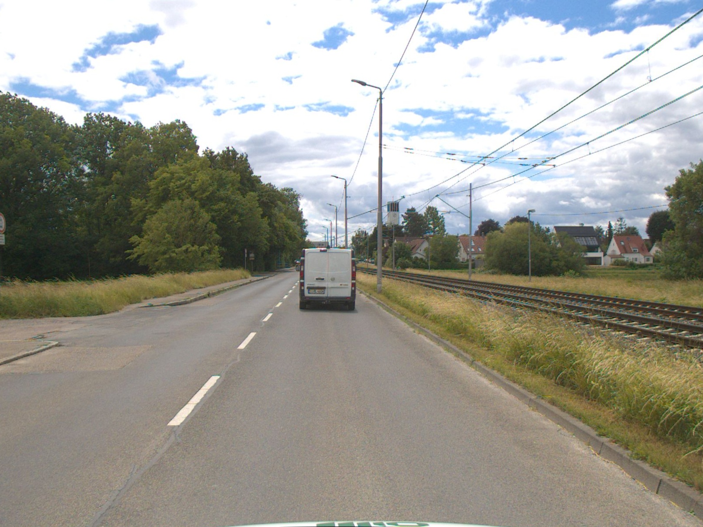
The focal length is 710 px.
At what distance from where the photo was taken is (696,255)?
46911mm

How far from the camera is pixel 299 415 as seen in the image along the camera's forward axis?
282 inches

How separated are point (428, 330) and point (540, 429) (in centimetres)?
888

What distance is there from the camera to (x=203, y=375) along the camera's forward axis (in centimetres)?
970

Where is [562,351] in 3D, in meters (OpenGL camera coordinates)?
(2.50, -0.99, -8.49)

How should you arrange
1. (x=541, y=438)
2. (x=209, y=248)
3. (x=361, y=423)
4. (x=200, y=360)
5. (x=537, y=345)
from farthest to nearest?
(x=209, y=248) > (x=200, y=360) > (x=537, y=345) > (x=361, y=423) > (x=541, y=438)

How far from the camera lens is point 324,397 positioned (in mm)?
8252

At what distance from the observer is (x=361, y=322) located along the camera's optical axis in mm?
18613

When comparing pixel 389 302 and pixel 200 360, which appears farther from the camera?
pixel 389 302

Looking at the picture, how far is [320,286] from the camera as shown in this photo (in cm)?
2212

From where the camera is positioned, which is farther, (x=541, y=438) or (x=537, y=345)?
(x=537, y=345)

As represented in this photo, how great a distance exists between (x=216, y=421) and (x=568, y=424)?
3.40 metres

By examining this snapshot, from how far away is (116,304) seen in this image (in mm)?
24859

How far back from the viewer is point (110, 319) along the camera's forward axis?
21.1m

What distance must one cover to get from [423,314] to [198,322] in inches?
243

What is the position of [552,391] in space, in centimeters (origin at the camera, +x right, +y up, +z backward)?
(226, -137, -804)

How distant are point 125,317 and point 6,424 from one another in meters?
15.6

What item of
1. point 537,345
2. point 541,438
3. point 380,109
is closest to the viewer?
point 541,438

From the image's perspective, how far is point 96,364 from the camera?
1102 centimetres

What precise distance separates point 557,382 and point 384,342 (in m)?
5.80

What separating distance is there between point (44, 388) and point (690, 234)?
4599cm

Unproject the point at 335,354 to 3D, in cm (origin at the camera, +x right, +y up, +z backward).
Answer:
(-28, -146, -1195)

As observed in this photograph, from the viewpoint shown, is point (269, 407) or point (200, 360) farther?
point (200, 360)
